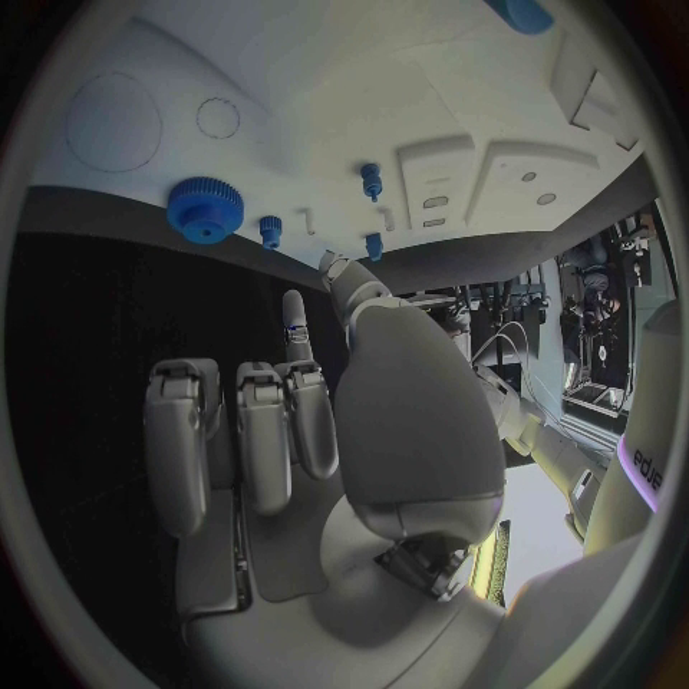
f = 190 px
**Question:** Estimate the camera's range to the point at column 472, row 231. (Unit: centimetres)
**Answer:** 20.0 centimetres.

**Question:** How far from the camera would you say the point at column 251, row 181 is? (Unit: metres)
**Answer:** 0.111 metres.

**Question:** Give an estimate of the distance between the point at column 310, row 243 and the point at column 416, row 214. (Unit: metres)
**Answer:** 0.128 metres.

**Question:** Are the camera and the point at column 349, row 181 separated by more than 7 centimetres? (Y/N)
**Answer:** Y.

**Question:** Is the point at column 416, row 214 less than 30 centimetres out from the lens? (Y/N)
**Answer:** Y.

